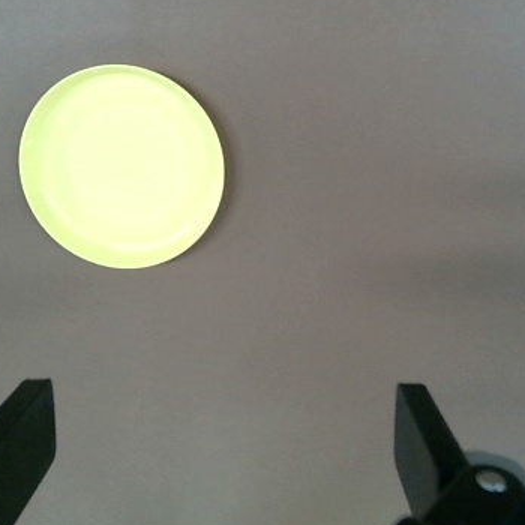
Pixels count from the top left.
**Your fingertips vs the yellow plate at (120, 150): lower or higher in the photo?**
Lower.

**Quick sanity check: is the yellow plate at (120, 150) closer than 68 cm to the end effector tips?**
Yes.

